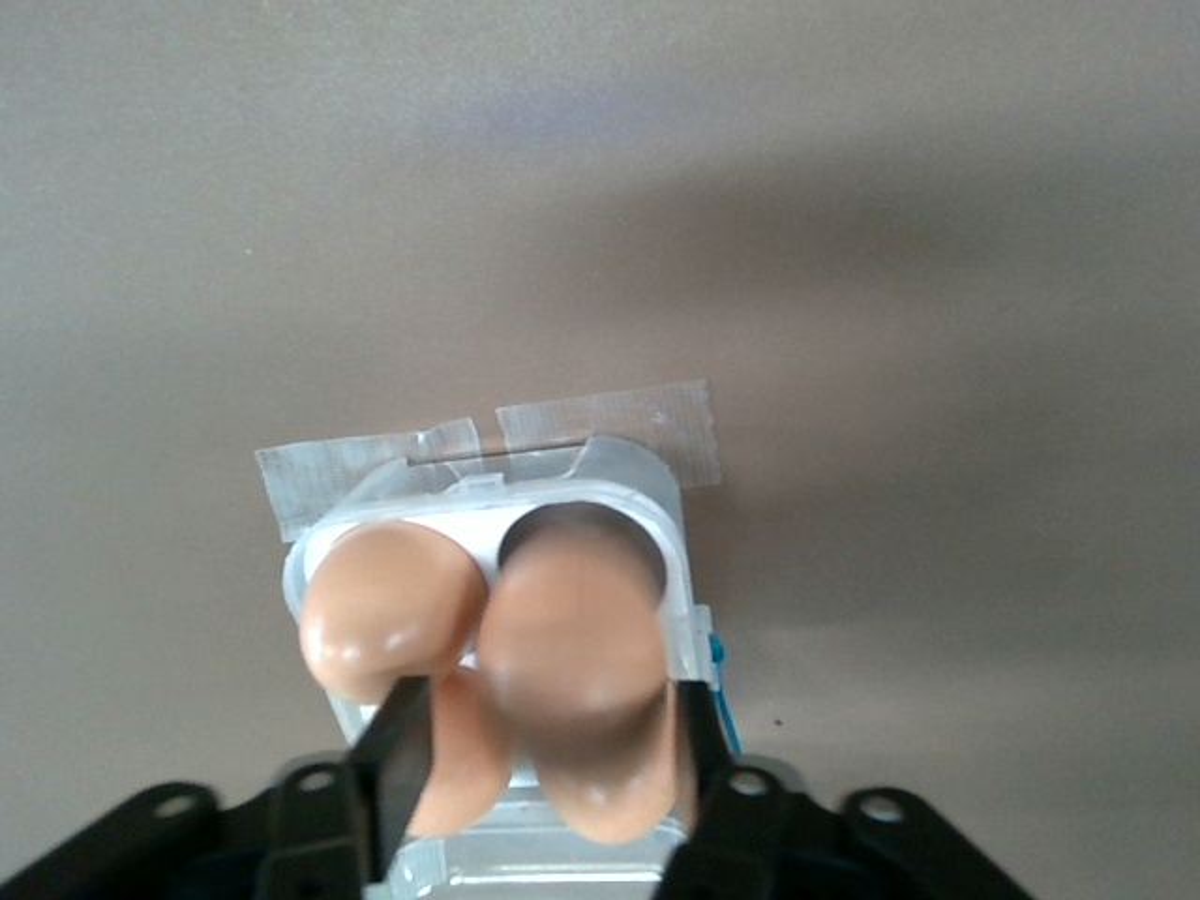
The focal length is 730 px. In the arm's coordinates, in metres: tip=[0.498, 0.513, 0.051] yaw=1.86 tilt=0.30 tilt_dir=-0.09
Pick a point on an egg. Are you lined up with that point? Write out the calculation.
Egg: pixel (572, 685)
Where the gripper would land: (556, 717)
Offset right in the image ≈ 0.006 m
Offset up in the image ≈ 0.019 m
Image right, in the arm's axes = (cos(yaw), sin(yaw)) = (cos(1.86), sin(1.86)) = (-0.285, 0.958)
Image up, in the arm's axes = (-sin(yaw), cos(yaw)) = (-0.958, -0.285)
Move = offset right × image right + offset up × image up = 0.006 × (-0.285, 0.958) + 0.019 × (-0.958, -0.285) = (-0.020, 0.000) m
Goal = tip + move = (0.498, 0.513) + (-0.020, 0.000) = (0.478, 0.513) m
Length of the move = √((-0.020)² + 0.000²) = 0.02000 m
Lined up (within 0.02 m)? 0.02000 ≥ 0.02, so no
